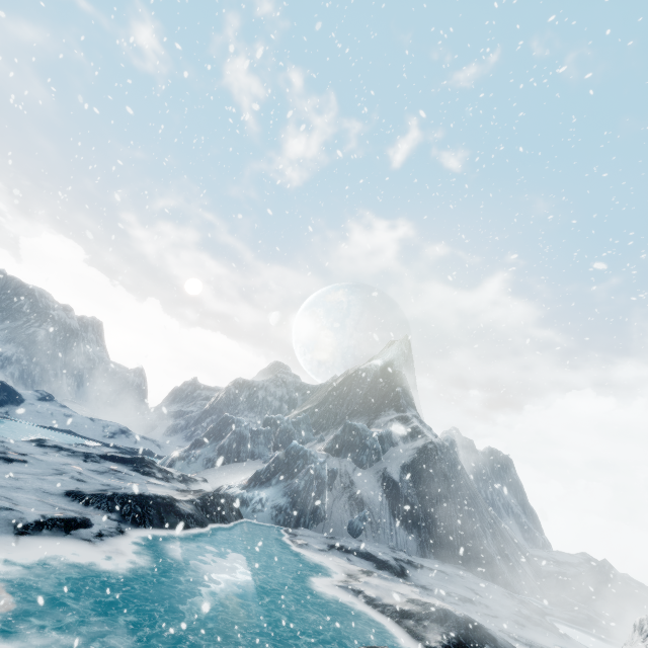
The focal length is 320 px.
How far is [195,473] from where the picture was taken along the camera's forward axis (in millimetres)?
32750

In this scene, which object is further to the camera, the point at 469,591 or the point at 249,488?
the point at 249,488

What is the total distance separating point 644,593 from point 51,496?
5162 cm

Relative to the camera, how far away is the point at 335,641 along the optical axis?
30.2 ft

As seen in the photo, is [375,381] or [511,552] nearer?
[511,552]

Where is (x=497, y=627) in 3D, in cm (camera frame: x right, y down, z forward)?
(747, 1304, 1394)

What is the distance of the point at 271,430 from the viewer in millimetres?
43750

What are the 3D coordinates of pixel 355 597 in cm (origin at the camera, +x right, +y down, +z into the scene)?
(123, 1060, 1254)

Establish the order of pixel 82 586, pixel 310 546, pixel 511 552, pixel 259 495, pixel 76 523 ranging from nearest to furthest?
pixel 82 586 → pixel 76 523 → pixel 310 546 → pixel 259 495 → pixel 511 552

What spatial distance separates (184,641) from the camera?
720cm

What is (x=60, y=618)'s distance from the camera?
6723mm

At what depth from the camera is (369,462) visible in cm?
3350

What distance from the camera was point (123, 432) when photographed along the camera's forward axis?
5269cm

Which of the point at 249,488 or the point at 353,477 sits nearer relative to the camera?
the point at 249,488

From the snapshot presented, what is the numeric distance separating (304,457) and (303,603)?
60.9 ft

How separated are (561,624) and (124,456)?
31.6 metres

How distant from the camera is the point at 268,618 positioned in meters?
9.45

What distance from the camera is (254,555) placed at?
15.4 meters

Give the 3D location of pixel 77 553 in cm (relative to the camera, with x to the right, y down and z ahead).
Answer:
(-715, 665, 940)

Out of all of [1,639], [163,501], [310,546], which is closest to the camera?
[1,639]

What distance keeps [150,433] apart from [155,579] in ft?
263

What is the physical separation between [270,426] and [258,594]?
36.1m

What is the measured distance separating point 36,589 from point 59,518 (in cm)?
384
